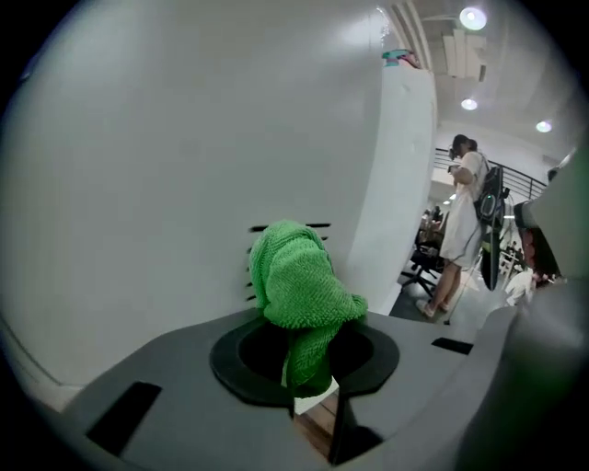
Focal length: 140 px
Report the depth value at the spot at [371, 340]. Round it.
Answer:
approximately 5 cm
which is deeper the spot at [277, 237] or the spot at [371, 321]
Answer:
the spot at [277, 237]
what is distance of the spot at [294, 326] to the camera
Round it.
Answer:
approximately 7 cm
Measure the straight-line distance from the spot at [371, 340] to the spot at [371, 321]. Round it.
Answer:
approximately 2 cm
